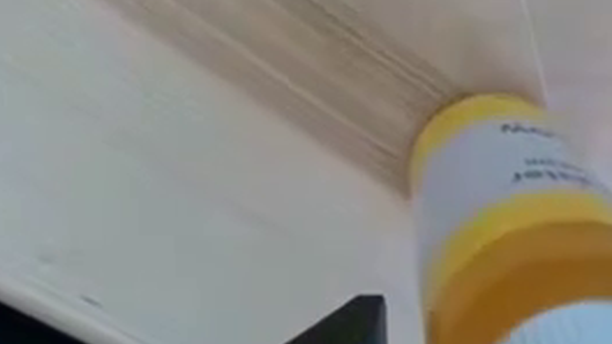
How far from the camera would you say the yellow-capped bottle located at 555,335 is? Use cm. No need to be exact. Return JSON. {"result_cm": 7}
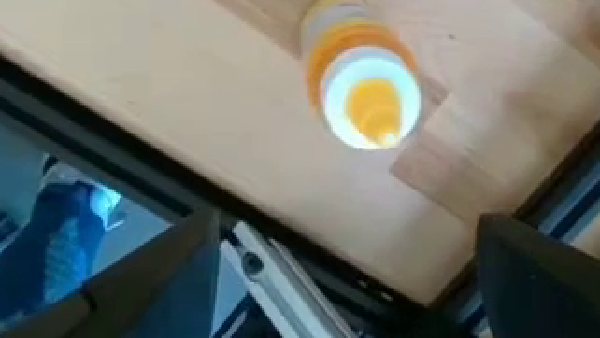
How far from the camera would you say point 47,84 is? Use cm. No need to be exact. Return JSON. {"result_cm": 26}
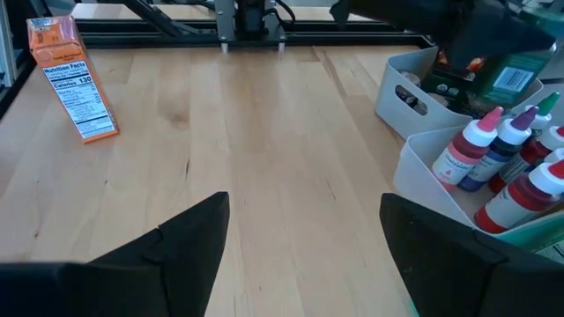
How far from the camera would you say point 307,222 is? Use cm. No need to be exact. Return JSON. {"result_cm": 31}
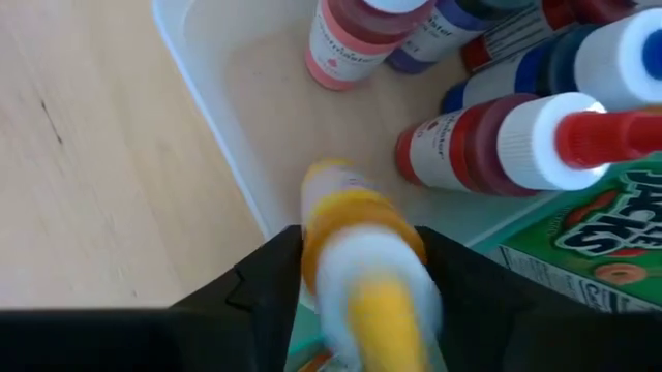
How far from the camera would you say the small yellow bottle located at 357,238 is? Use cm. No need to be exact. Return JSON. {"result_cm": 7}
